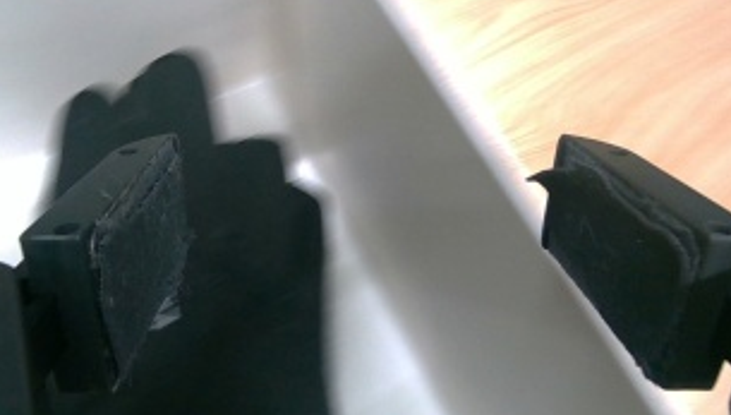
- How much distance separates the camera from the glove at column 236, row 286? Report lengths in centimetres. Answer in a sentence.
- The distance between the lens and the glove at column 236, row 286 is 23.3 centimeters.
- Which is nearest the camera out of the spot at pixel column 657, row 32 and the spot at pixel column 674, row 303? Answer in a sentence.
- Comparing the spot at pixel column 657, row 32 with the spot at pixel column 674, row 303, the nearer to the camera is the spot at pixel column 674, row 303.
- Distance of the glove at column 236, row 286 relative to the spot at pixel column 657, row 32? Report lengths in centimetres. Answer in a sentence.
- As the crow flies, the spot at pixel column 657, row 32 to the glove at column 236, row 286 is 32.8 centimeters.
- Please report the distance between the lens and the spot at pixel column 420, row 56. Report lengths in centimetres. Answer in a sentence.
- The spot at pixel column 420, row 56 is at a depth of 14.4 centimeters.
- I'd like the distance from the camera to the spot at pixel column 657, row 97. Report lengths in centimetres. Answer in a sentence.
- From the viewpoint of this photo, the spot at pixel column 657, row 97 is 33.9 centimeters away.
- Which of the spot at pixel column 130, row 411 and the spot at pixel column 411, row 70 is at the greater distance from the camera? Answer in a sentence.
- Between the spot at pixel column 411, row 70 and the spot at pixel column 130, row 411, the one that lies farther from the camera is the spot at pixel column 130, row 411.
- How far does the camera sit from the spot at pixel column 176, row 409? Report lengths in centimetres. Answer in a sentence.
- The camera is separated from the spot at pixel column 176, row 409 by 21.2 centimeters.
